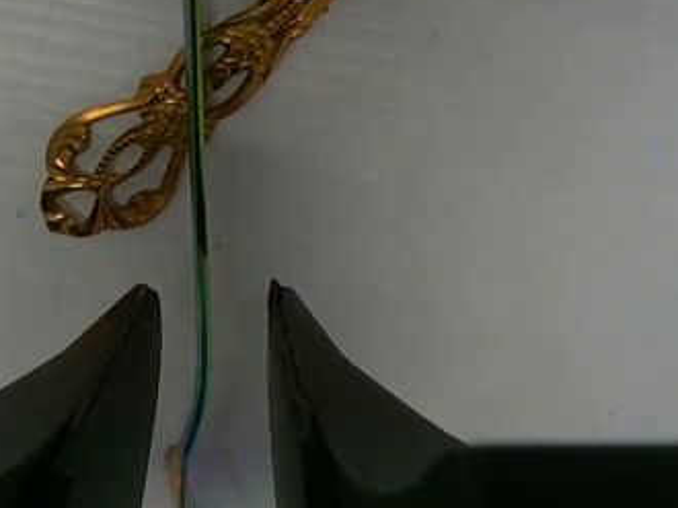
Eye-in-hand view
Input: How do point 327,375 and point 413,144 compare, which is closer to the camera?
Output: point 327,375
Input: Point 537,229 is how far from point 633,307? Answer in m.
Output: 0.03 metres
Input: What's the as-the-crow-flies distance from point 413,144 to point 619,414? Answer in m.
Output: 0.09 metres
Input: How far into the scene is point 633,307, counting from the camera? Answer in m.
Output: 0.18 metres
